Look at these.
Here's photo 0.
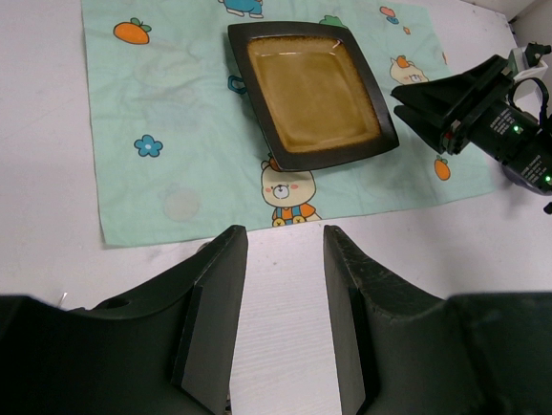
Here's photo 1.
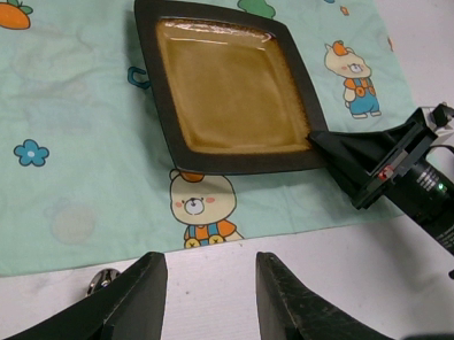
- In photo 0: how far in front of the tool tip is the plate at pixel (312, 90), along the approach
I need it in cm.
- Roughly 32.5 centimeters.
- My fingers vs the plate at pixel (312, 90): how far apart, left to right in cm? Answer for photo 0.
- Right by 2.6 centimeters.
